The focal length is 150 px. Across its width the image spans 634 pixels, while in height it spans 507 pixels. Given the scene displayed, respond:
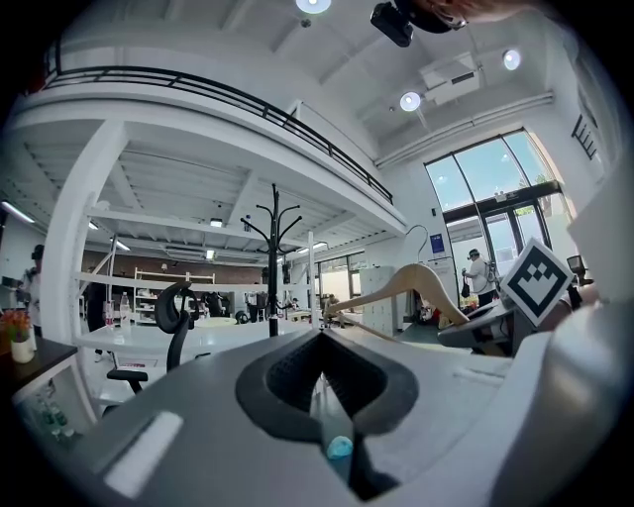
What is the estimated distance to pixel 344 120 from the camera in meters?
2.86

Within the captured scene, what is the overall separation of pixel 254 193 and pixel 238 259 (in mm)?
2600

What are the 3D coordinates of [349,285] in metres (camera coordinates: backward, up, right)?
(-4.707, -1.088, 1.011)

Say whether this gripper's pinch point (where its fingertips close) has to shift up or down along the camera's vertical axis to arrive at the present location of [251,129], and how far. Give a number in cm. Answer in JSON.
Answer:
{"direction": "up", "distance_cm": 120.5}

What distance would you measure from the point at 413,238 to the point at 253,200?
3501 millimetres

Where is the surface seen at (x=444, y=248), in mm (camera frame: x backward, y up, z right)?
(-2717, 91, 2783)

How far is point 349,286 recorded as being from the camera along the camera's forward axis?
470.2 centimetres

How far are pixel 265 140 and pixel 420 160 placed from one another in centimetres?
399.6

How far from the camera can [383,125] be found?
10.268 ft

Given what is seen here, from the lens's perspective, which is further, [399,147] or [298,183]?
[399,147]

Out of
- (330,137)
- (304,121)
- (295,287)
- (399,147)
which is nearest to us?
(295,287)

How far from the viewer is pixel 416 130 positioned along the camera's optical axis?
2.91m

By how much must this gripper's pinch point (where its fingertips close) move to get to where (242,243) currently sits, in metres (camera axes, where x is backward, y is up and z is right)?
(-1.153, 0.135, -0.691)

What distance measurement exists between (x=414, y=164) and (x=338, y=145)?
2206 mm

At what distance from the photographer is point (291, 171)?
4.541 feet

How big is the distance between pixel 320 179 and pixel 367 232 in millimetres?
2557

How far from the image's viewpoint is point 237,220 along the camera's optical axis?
2.37 m

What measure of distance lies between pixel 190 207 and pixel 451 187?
217.02 inches

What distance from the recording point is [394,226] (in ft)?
9.58

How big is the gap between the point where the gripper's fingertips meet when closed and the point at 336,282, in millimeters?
5018

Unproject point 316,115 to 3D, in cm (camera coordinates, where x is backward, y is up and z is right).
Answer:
(-248.5, 288.0, -3.0)

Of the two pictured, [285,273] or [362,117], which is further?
[362,117]

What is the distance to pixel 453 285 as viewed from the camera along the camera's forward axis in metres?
2.50

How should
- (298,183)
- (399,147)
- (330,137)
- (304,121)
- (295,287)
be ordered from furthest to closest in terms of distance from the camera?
(399,147) → (330,137) → (304,121) → (298,183) → (295,287)

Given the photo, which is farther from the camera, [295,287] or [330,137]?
[330,137]

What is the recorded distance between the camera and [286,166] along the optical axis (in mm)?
1314

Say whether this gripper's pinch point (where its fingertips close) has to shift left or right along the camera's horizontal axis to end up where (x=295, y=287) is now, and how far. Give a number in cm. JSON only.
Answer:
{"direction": "left", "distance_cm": 19.4}
